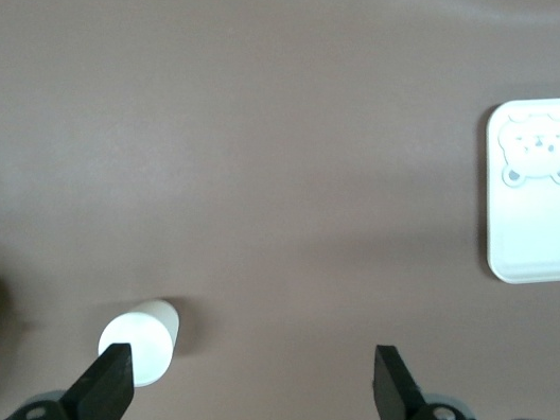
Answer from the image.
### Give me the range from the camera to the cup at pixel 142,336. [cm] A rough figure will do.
Approx. 42cm.

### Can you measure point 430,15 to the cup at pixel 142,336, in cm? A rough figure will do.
Approx. 49cm.

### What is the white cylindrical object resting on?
A plain greyish-brown surface.

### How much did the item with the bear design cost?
The photo can't tell me that.

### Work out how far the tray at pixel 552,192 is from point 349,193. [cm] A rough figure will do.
Approx. 25cm.

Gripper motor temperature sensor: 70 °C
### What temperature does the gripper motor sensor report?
70 °C

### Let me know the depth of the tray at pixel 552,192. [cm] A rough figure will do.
Approx. 51cm.

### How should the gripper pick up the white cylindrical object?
Grip its sides gently.

